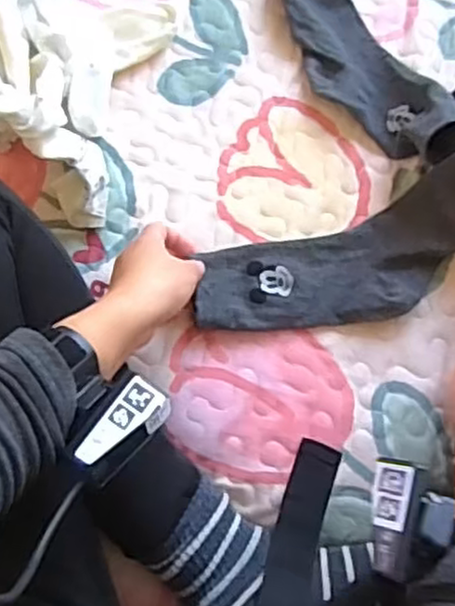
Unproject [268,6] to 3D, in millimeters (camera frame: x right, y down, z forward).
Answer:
(39, -286, 659)

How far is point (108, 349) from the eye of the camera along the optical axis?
17.69 inches

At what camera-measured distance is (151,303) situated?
476 millimetres

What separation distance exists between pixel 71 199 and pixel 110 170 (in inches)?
1.77

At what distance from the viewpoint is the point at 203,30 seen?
64.7cm

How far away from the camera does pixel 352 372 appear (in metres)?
0.594

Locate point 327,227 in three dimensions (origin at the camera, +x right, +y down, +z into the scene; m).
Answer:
(0.083, -0.067, 0.617)

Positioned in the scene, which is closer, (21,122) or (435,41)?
(21,122)

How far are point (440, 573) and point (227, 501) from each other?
0.573 ft

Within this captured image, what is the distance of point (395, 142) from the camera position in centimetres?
63.3

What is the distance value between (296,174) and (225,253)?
0.331 feet

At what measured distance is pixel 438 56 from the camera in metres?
0.666

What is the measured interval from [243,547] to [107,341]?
0.653ft

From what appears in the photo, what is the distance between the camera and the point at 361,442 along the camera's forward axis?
580 mm

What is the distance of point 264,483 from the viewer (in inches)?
22.54

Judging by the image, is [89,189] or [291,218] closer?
[89,189]

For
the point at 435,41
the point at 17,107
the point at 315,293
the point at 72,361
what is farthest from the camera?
the point at 435,41

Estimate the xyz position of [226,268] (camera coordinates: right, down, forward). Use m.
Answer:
(-0.003, -0.030, 0.594)

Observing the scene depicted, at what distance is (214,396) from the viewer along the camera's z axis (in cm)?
58.3

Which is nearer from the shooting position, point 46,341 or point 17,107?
point 46,341

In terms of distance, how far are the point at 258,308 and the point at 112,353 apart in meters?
0.169

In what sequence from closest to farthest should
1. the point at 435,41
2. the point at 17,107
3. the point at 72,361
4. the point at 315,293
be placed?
the point at 72,361
the point at 17,107
the point at 315,293
the point at 435,41

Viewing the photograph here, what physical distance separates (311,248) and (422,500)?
230mm
